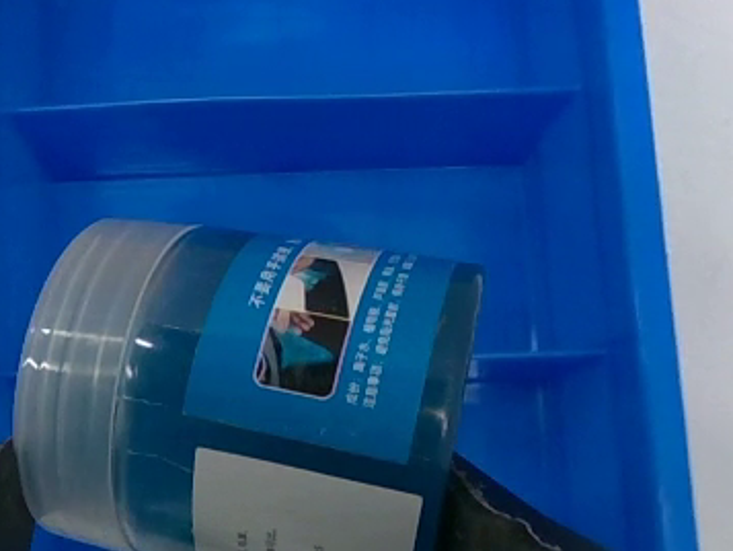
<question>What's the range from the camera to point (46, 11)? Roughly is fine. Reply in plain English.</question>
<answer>Somewhere near 304mm.</answer>
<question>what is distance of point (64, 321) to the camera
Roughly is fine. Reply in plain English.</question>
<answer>That's 125mm.</answer>
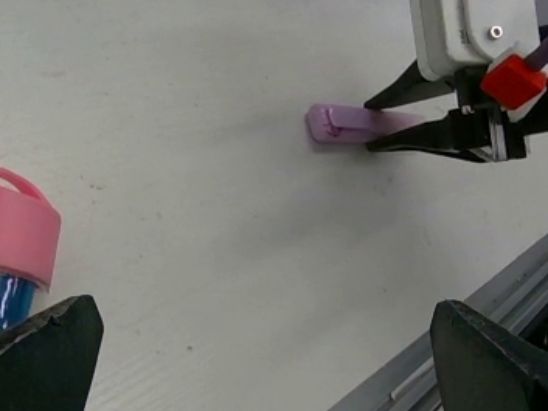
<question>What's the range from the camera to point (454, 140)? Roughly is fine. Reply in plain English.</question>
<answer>Somewhere near 315mm.</answer>
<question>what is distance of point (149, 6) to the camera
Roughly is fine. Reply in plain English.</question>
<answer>That's 325mm.</answer>
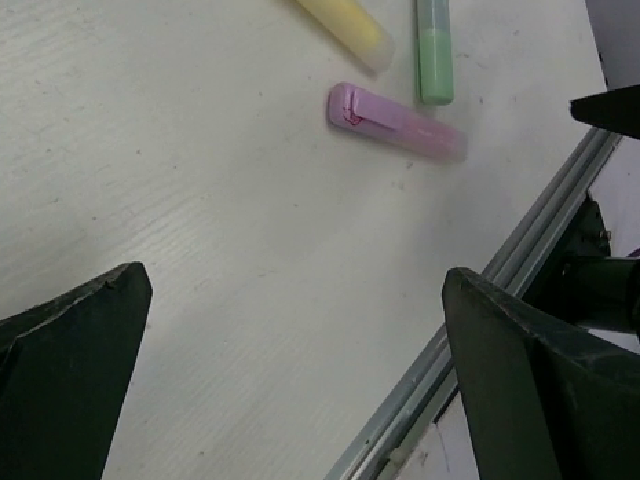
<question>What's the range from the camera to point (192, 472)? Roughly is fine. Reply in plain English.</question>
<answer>Somewhere near 242mm.</answer>
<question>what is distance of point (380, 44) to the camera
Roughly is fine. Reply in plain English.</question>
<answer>That's 300mm.</answer>
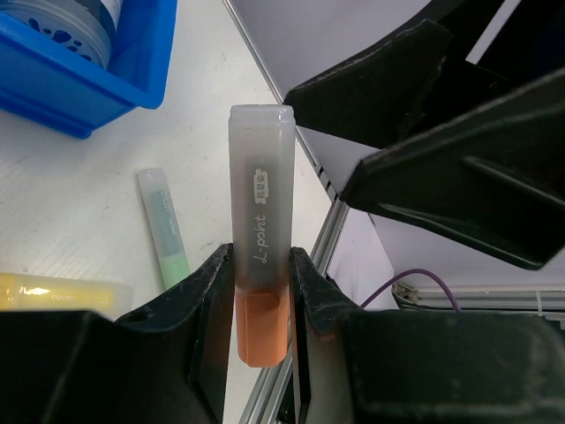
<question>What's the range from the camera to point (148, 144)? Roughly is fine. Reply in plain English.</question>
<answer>Somewhere near 295mm.</answer>
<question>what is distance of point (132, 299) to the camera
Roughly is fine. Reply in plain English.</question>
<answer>That's 264mm.</answer>
